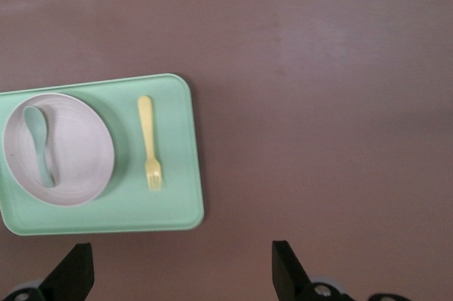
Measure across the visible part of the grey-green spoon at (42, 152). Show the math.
Real span: about 14.4 cm
Endpoints: (31, 106), (51, 185)
Span in pixels = sqrt((51 - 31)^2 + (185 - 106)^2) = 81 px
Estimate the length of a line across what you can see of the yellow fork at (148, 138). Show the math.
Real span: about 16.0 cm
Endpoints: (143, 96), (156, 189)
Span in pixels = sqrt((156 - 143)^2 + (189 - 96)^2) = 94 px
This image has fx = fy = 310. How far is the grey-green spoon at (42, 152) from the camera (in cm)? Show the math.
Distance from the camera = focal length * real span / span in pixels = 310 * 14.4 / 81 = 55.1 cm
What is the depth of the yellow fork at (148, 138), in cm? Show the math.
Distance from the camera = focal length * real span / span in pixels = 310 * 16.0 / 94 = 52.8 cm
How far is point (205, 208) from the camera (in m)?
0.523
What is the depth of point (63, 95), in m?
0.491
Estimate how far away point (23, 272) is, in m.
0.598
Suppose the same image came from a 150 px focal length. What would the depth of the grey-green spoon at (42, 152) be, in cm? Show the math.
Distance from the camera = focal length * real span / span in pixels = 150 * 14.4 / 81 = 26.7 cm
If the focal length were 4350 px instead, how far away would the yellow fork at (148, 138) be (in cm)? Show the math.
Distance from the camera = focal length * real span / span in pixels = 4350 * 16.0 / 94 = 740.4 cm
